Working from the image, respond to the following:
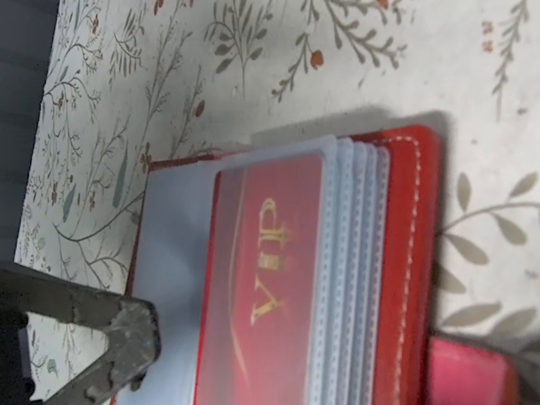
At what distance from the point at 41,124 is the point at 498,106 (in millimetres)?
484

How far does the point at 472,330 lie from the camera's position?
0.082 meters

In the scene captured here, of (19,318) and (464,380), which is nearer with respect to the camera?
(464,380)

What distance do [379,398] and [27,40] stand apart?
552 millimetres

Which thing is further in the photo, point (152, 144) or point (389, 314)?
point (152, 144)

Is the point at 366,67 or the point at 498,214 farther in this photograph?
the point at 366,67

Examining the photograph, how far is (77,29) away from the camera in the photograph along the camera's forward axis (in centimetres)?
41.7

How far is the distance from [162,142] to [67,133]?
0.197 meters

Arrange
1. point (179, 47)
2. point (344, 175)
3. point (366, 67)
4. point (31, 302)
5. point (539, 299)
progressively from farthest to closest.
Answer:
point (179, 47), point (31, 302), point (366, 67), point (344, 175), point (539, 299)

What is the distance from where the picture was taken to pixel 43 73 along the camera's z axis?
55.1cm

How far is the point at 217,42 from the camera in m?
0.192

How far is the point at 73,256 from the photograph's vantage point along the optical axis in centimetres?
33.7

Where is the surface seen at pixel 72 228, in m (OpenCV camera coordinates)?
(-0.126, 0.016, 0.351)

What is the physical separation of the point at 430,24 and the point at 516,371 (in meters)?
0.069

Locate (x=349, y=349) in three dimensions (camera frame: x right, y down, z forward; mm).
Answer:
(15, 26, 88)

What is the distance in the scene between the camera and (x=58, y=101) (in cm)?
43.9

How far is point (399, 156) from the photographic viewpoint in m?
0.092

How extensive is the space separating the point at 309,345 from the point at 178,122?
0.143 metres

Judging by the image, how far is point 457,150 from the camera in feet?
0.293

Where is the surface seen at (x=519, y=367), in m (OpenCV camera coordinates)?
(0.042, 0.026, 0.073)

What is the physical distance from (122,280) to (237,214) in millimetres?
143

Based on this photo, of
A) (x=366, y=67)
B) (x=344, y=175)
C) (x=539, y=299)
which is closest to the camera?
(x=539, y=299)

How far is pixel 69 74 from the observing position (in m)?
0.419
